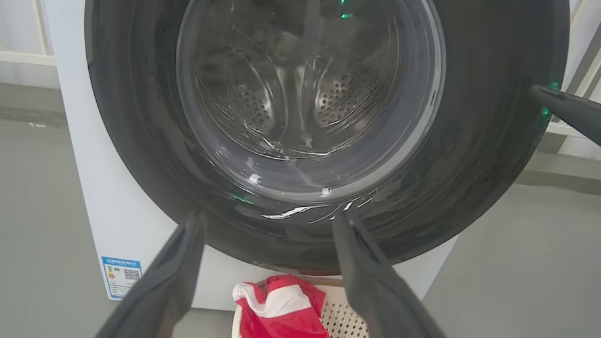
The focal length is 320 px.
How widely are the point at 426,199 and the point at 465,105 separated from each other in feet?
0.422

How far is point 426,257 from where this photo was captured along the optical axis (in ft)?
1.871

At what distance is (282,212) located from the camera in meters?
0.473

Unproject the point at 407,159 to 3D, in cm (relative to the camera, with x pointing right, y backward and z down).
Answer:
(14.5, -45.3, -1.1)

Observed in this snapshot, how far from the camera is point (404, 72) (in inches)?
17.23

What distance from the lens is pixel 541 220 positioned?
1235 mm

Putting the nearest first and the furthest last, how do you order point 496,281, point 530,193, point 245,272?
1. point 245,272
2. point 496,281
3. point 530,193

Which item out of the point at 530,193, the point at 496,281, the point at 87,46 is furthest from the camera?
the point at 530,193

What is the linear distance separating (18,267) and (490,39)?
37.10 inches

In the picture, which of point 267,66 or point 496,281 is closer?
point 267,66

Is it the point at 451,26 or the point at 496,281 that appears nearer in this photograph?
the point at 451,26

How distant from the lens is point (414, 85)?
0.437 m

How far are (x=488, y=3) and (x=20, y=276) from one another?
3.063 feet

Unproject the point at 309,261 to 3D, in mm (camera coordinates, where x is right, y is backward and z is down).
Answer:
(13, -485, 143)

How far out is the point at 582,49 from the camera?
1563 millimetres

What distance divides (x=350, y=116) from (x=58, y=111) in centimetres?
122.6

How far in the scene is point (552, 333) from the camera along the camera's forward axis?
2.461 ft

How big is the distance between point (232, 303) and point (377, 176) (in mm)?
369

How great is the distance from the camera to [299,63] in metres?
0.445

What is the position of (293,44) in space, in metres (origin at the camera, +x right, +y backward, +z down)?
(-0.009, -0.431, -0.161)

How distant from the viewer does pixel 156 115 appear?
40.2 centimetres

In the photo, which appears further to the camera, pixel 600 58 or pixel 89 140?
pixel 600 58

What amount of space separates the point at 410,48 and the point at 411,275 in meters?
0.384
